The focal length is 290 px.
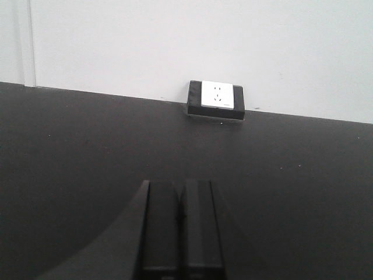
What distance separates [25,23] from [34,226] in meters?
0.60

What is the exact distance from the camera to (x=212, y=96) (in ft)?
2.45

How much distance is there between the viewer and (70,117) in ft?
2.03

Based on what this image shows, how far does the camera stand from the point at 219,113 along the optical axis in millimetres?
731

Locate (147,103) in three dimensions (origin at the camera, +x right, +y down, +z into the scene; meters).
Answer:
(-0.087, -0.062, 0.768)

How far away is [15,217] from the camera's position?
334mm

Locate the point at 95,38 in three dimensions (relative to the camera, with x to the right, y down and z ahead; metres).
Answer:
(-0.217, -0.226, 0.750)

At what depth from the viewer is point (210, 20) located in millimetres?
732

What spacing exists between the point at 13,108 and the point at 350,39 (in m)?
0.83

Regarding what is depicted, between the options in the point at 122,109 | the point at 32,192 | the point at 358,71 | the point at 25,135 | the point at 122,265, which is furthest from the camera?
the point at 358,71

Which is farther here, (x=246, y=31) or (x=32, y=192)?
(x=246, y=31)

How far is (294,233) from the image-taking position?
0.37 metres

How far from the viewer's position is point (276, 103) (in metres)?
0.82

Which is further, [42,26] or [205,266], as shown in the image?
[42,26]

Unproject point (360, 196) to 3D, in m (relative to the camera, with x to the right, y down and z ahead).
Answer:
(0.291, 0.114, 0.469)

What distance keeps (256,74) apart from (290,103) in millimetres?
137

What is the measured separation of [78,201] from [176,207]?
0.31m

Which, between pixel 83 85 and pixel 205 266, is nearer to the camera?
pixel 205 266

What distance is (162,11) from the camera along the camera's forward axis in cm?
72.4

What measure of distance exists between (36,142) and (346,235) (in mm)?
490

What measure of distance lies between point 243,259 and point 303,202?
16.05 inches

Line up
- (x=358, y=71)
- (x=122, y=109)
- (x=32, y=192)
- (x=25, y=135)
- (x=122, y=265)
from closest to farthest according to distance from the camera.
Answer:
(x=122, y=265) < (x=32, y=192) < (x=25, y=135) < (x=122, y=109) < (x=358, y=71)

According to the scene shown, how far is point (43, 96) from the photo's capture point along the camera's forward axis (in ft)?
2.33
